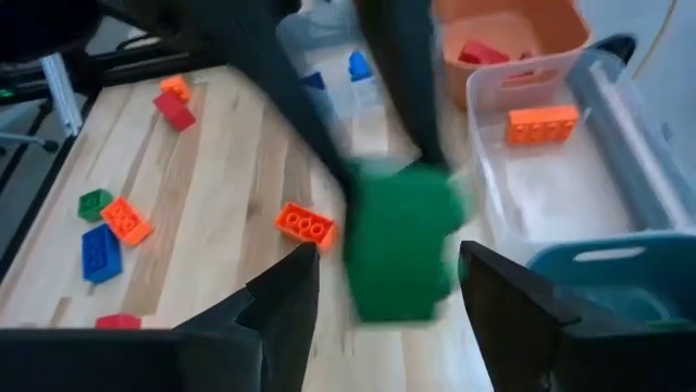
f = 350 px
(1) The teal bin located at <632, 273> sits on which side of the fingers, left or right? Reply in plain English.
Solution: For the teal bin located at <632, 273>, it's right.
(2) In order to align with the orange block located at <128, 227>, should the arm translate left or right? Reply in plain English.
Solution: The orange block located at <128, 227>? left.
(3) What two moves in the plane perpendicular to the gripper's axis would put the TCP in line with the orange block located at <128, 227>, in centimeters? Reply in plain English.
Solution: It's 28.3cm left and 12.7cm down.
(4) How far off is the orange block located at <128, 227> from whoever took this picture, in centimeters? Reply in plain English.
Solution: Looks like 42.6cm.
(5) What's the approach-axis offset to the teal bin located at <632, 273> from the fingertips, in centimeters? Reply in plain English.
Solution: About 15.0cm along the axis.
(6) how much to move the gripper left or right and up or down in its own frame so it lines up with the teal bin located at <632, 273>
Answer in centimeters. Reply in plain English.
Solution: Move the gripper 21.8cm right and 10.3cm down.
